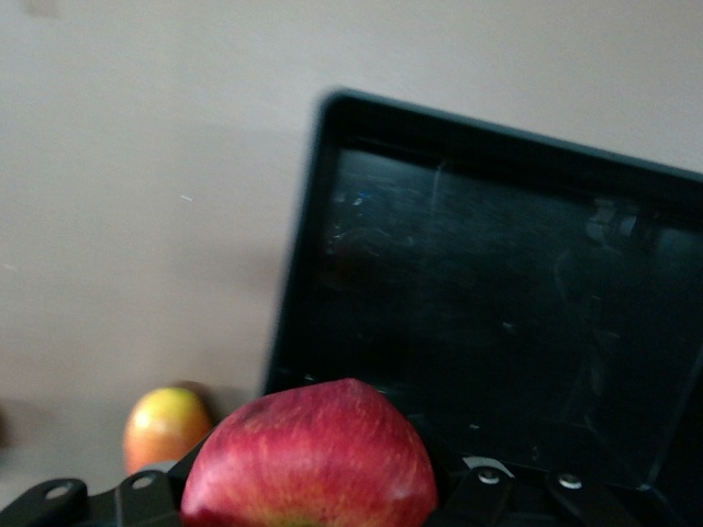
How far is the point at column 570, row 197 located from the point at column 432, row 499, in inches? Approx. 10.3 in
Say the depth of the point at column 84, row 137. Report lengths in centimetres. Approx. 29.9 cm
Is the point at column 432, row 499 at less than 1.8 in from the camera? No
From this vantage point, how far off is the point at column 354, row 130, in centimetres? Approx. 28.6 cm
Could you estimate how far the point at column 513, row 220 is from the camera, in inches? Approx. 12.0 in
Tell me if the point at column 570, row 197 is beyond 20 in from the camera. No
